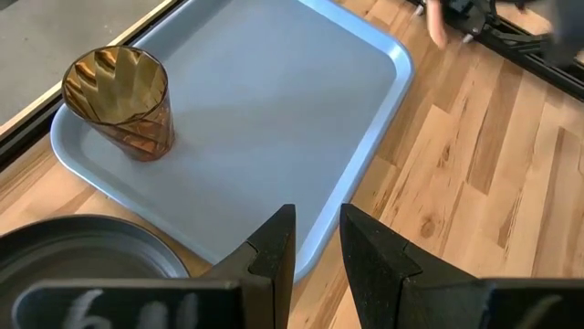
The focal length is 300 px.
(1) wrist camera vertical offset from the gripper axis to the amber patterned cup seen at (x=114, y=87)
(1) 1.1 inches down
(2) 1.1 inches up
Solution: 2
(2) Is the amber patterned cup seen at (x=114, y=87) leftward or rightward of the gripper?
(1) left
(2) right
Solution: 1
(3) Side offset from my fingertips to the tray seen at (x=290, y=77)? Measure in inches.
Solution: 0.7 inches left
